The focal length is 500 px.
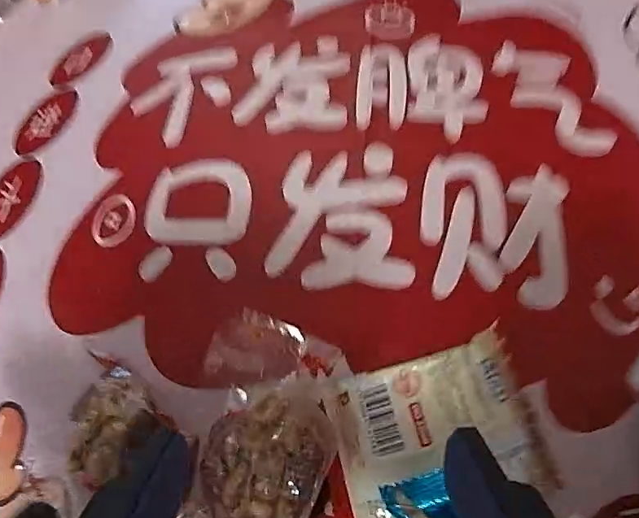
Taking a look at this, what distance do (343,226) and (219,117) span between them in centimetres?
10.5

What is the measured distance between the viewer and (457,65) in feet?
0.871

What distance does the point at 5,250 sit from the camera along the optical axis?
0.254 meters

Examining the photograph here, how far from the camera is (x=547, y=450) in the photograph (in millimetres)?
164

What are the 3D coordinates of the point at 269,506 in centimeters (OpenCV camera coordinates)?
(-1.6, 8.0, 14.6)

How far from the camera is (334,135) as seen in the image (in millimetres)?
251

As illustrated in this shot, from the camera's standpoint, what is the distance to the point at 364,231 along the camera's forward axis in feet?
0.725

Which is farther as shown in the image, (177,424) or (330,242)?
(330,242)

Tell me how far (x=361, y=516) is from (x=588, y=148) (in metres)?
0.206

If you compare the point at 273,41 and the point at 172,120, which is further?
the point at 273,41

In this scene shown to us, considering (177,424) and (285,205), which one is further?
(285,205)

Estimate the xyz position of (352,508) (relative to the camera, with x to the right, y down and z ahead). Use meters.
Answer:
(0.012, 0.086, 0.157)

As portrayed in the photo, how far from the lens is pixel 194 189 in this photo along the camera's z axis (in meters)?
0.249

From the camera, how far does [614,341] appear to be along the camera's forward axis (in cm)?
18.0

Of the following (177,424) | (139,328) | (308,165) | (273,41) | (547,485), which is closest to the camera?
(547,485)

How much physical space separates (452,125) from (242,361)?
0.159m

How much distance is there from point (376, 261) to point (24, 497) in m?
0.197

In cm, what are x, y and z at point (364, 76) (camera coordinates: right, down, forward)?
(2.5, -10.4, 26.9)

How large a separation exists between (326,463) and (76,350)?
134 mm

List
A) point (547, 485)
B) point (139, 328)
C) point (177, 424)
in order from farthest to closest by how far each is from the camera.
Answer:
1. point (139, 328)
2. point (177, 424)
3. point (547, 485)

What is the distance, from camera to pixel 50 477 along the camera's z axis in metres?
0.186

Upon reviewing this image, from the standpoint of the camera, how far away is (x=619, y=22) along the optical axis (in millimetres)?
274

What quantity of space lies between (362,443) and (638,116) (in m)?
0.233
